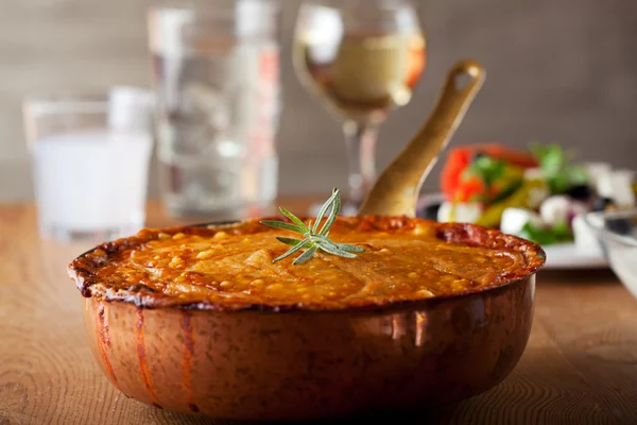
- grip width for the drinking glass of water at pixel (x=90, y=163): 7 centimeters.
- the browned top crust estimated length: 18 centimeters.
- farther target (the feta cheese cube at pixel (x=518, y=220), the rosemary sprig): The feta cheese cube.
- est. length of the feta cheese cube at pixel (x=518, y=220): 2 centimeters.
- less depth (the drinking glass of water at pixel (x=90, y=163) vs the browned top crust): The browned top crust.
